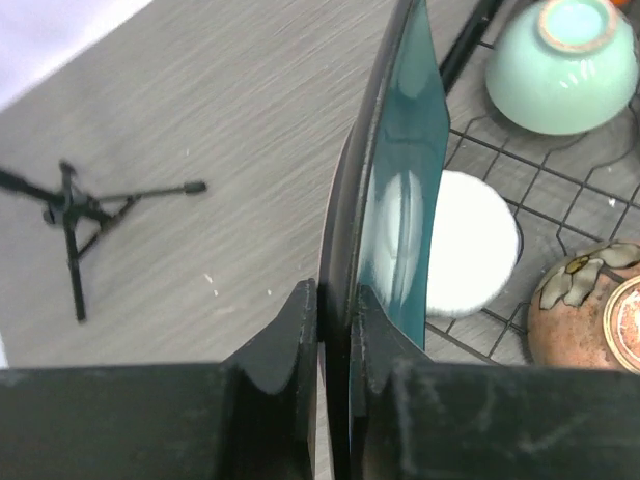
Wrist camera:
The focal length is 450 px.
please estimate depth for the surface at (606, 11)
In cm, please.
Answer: 31.1 cm
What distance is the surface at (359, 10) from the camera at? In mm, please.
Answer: 480 mm
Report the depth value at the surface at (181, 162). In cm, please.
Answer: 49.5 cm
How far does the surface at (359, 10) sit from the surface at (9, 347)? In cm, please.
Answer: 52.6 cm
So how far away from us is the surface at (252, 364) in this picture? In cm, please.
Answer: 8.0 cm
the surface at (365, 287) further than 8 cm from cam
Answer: Yes
